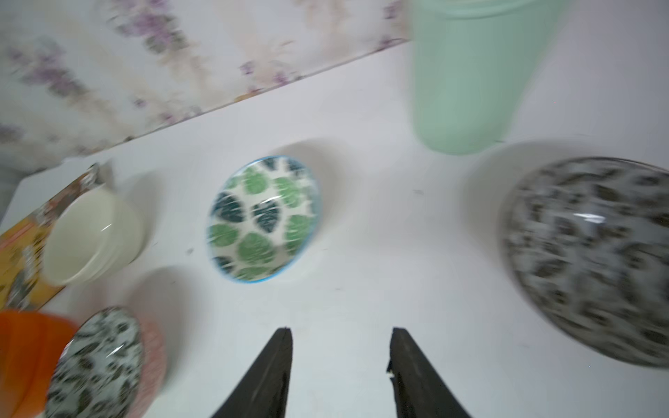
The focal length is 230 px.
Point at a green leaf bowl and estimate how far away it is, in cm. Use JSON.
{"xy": [266, 208], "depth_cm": 28.3}
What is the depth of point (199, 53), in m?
0.35
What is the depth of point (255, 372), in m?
0.07
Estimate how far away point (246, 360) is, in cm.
23.8
